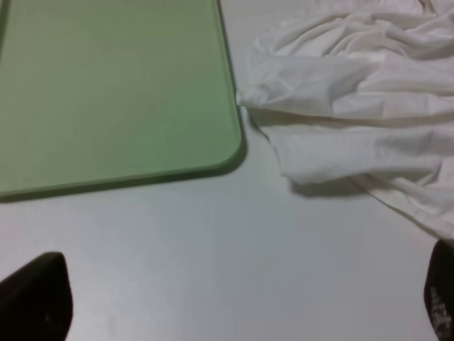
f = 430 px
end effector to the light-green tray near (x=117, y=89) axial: 0.339 metres.
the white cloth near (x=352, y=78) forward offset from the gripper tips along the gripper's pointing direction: 0.341 metres.
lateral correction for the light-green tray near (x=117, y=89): Left.
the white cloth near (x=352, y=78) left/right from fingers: Right by 0.122 metres.
